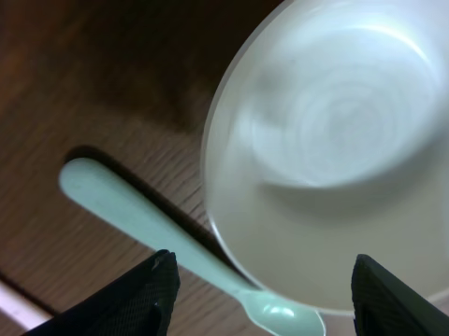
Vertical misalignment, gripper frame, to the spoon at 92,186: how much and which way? up: 1.0 cm
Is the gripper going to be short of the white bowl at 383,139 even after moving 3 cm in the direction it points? yes
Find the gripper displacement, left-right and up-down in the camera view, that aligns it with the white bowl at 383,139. right: 5.5 cm, up: 2.5 cm
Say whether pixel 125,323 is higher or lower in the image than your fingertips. lower
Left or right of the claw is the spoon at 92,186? left
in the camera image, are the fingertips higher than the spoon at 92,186 no
